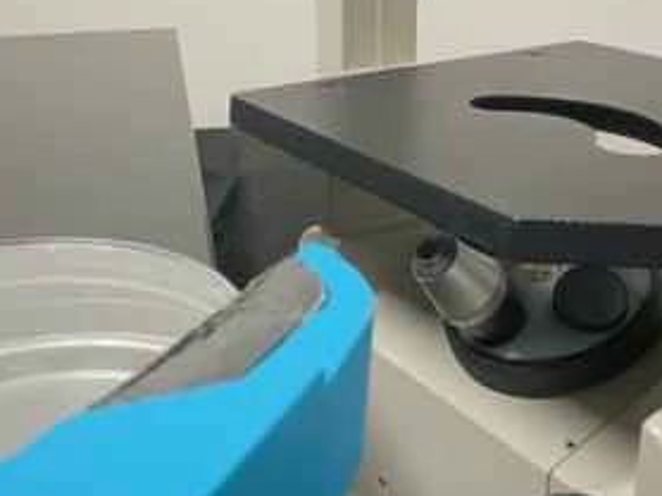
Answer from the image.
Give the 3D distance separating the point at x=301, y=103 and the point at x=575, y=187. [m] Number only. 0.126
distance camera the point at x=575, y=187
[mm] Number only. 284
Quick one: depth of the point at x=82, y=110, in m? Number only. 0.484
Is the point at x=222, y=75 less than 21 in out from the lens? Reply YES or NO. NO.
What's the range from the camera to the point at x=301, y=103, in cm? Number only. 37.6
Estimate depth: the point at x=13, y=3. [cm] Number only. 103.2
